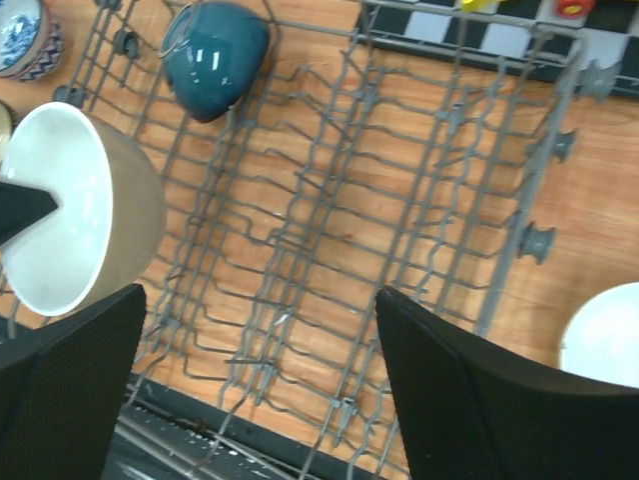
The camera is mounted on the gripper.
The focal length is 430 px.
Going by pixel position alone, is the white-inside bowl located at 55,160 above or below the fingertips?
The white-inside bowl located at 55,160 appears above the fingertips in the picture.
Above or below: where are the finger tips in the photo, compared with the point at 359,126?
The finger tips appear below the point at 359,126 in the photo.
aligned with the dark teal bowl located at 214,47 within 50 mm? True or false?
False
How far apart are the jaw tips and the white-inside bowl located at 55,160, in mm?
187 mm, roughly.
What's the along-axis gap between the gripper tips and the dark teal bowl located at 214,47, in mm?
The dark teal bowl located at 214,47: 301 mm.
